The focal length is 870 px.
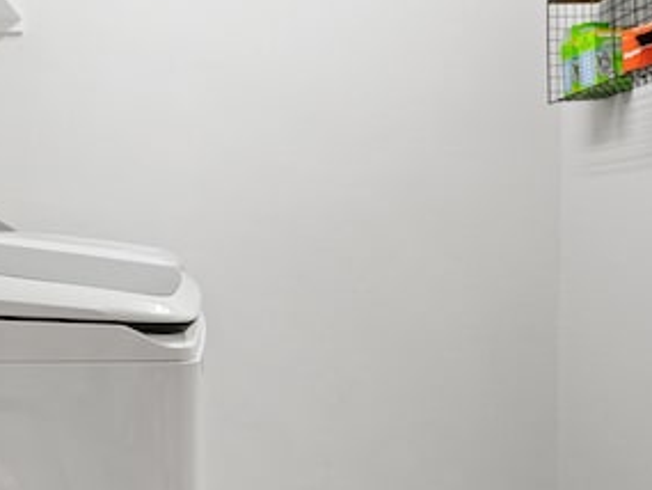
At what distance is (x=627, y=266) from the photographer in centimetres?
233

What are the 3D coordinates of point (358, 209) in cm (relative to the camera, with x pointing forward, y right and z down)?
(275, 10, -11)

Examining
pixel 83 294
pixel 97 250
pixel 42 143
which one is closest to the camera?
pixel 83 294

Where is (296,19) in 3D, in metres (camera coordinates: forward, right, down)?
(2.72, -0.09, -0.71)

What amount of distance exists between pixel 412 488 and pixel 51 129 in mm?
1603

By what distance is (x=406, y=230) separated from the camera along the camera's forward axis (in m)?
2.76

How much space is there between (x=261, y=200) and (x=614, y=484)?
1.31 m

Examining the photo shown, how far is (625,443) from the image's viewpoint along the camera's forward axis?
2331mm

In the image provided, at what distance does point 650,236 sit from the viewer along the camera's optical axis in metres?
2.20

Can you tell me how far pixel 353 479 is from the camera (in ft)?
9.06

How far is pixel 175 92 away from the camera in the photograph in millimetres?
2711

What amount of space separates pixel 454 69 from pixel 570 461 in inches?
49.7

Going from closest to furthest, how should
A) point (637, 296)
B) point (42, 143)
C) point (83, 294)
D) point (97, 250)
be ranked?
point (83, 294) < point (97, 250) < point (637, 296) < point (42, 143)

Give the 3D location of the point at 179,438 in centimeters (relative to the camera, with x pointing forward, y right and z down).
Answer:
(92, -15, 20)

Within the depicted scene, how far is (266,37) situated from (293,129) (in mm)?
302

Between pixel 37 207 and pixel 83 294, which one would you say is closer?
pixel 83 294

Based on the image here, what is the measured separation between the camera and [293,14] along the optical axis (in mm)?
2719

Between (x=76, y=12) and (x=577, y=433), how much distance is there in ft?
6.60

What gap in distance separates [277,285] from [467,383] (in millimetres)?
676

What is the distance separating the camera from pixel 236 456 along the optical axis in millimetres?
2747

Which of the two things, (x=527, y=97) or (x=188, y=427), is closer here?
(x=188, y=427)

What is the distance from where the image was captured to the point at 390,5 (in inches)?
107
